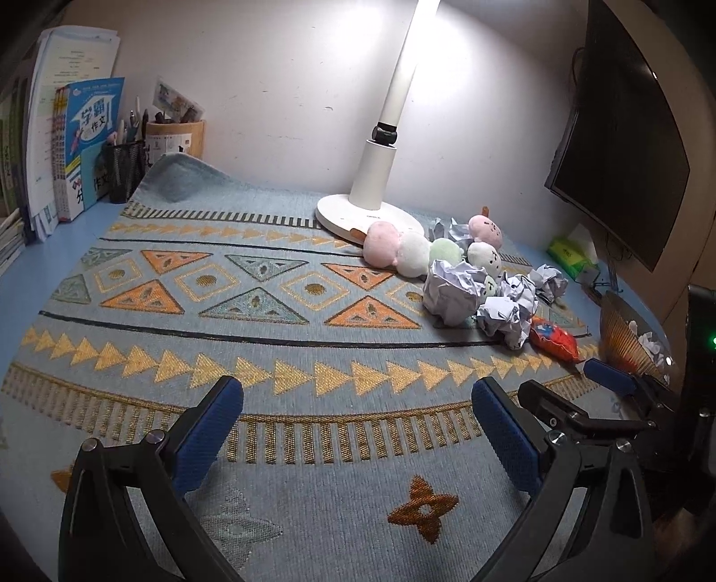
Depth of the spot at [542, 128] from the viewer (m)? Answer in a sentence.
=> Along the camera's viewing axis, the spot at [542, 128] is 0.390 meters out.
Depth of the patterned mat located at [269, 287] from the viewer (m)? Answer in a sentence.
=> Along the camera's viewing axis, the patterned mat located at [269, 287] is 0.231 meters out.
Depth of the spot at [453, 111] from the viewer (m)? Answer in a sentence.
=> Along the camera's viewing axis, the spot at [453, 111] is 0.370 meters out.
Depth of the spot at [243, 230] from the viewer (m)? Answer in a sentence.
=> Along the camera's viewing axis, the spot at [243, 230] is 0.295 meters out.
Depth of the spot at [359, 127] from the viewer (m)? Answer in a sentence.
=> Along the camera's viewing axis, the spot at [359, 127] is 0.375 meters out.
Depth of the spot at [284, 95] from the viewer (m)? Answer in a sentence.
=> Along the camera's viewing axis, the spot at [284, 95] is 0.321 meters out.
